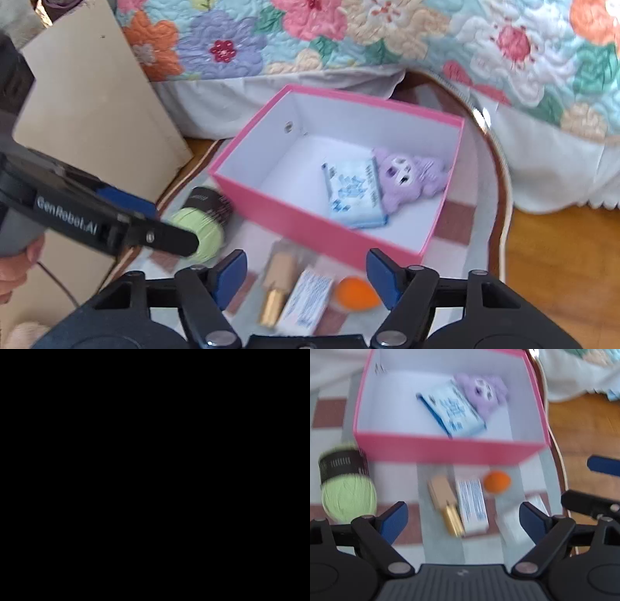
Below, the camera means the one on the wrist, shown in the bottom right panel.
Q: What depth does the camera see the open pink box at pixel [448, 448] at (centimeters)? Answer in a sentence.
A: The open pink box at pixel [448, 448] sits 29.7 centimeters from the camera.
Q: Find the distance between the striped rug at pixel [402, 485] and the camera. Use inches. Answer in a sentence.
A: The z-distance from the camera to the striped rug at pixel [402, 485] is 13.4 inches.
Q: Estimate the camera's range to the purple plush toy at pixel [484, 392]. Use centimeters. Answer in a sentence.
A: From where the picture was taken, the purple plush toy at pixel [484, 392] is about 39.1 centimeters away.
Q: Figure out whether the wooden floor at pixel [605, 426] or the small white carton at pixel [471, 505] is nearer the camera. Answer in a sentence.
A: Weighing the small white carton at pixel [471, 505] against the wooden floor at pixel [605, 426] for camera distance, the nearer is the small white carton.
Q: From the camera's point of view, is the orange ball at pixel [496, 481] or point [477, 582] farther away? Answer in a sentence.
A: When point [477, 582] and the orange ball at pixel [496, 481] are compared by camera distance, the farther is the orange ball at pixel [496, 481].
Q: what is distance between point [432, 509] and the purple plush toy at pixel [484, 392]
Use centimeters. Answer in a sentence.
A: The distance from point [432, 509] to the purple plush toy at pixel [484, 392] is 23.6 centimeters.
